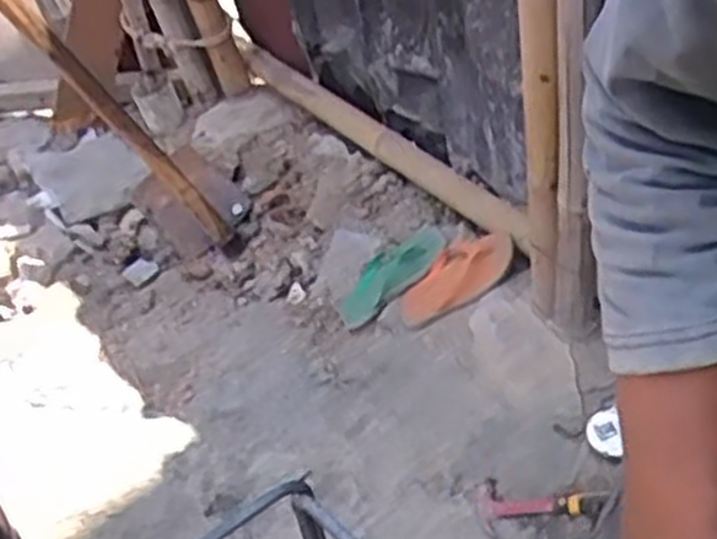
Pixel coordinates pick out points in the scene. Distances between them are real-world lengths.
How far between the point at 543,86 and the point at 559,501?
0.57m

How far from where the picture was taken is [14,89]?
201.8 cm

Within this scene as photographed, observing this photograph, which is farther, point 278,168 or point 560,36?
point 278,168

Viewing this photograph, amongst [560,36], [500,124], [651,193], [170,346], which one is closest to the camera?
[651,193]

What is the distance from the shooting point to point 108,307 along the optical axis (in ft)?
5.42

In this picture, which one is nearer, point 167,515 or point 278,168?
point 167,515

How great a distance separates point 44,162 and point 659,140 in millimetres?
1729

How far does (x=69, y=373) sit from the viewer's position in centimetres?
156.3

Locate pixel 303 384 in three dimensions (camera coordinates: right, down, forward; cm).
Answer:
(-8.5, 18.3, 150.5)

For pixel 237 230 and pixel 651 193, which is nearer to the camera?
pixel 651 193

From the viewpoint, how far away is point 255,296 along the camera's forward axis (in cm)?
163.4

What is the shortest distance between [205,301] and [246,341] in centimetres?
11.6

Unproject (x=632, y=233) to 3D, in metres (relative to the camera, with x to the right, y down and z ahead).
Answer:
(0.117, -0.015, 0.392)

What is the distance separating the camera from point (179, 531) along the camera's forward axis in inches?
54.70

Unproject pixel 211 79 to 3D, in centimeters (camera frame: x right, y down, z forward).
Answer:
(-27.7, -36.4, 183.5)

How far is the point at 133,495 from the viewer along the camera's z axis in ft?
4.79

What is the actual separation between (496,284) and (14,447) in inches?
30.05

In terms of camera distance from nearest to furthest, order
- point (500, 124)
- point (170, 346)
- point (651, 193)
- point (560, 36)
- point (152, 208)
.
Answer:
point (651, 193) → point (560, 36) → point (500, 124) → point (170, 346) → point (152, 208)

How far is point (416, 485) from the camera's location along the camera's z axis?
137.6 cm

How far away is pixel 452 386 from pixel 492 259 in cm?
20.2

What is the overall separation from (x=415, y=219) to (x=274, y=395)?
391 millimetres

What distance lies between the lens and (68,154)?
1.94 m

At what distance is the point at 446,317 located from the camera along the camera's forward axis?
1453 mm
